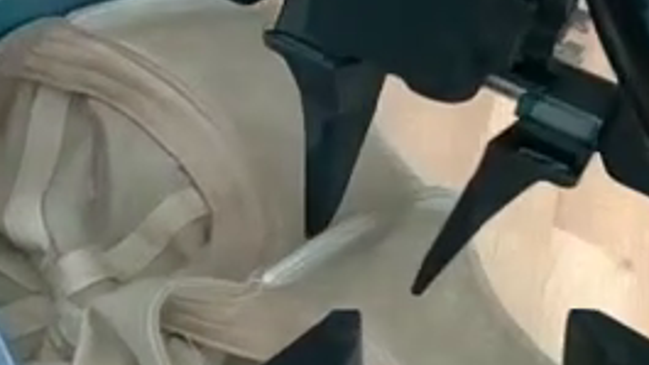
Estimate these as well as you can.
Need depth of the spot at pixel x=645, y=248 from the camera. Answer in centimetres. Maybe 42.6 centimeters.
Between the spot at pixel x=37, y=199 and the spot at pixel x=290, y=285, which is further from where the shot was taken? The spot at pixel x=37, y=199, by depth.
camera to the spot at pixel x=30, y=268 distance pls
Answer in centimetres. 31.1 centimeters from the camera.
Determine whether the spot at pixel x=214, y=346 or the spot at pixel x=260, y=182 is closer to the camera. The spot at pixel x=214, y=346 is nearer the lens.
